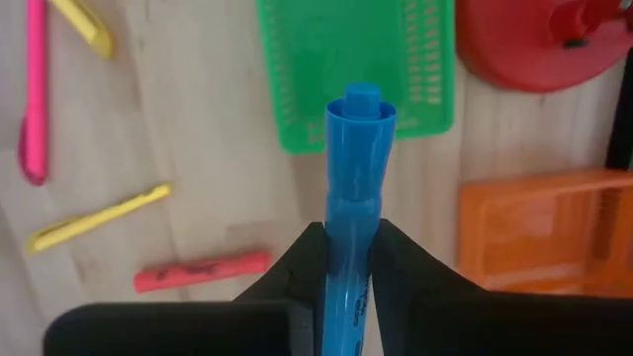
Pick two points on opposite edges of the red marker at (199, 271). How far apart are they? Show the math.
True size ≈ 11.8 cm
Edges: (134, 283), (269, 259)
Size in pixels = √((269 − 134)² + (283 − 259)²) = 137 px
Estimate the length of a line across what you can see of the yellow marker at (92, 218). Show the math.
True size ≈ 13.4 cm
Edges: (27, 246), (169, 187)
Size in pixels = √((169 − 27)² + (246 − 187)²) = 154 px
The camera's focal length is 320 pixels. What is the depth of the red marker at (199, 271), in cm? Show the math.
Distance from the camera = focal length × true size ÷ size in pixels = 320 × 11.8 ÷ 137 = 27.6 cm
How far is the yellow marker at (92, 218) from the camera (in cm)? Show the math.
Distance from the camera = focal length × true size ÷ size in pixels = 320 × 13.4 ÷ 154 = 27.8 cm
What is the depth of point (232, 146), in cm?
26.1
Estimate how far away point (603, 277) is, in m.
0.28
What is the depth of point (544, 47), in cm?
22.6
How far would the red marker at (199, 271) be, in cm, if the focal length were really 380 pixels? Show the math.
Distance from the camera = focal length × true size ÷ size in pixels = 380 × 11.8 ÷ 137 = 32.7 cm
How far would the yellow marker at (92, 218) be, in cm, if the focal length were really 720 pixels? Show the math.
Distance from the camera = focal length × true size ÷ size in pixels = 720 × 13.4 ÷ 154 = 62.6 cm
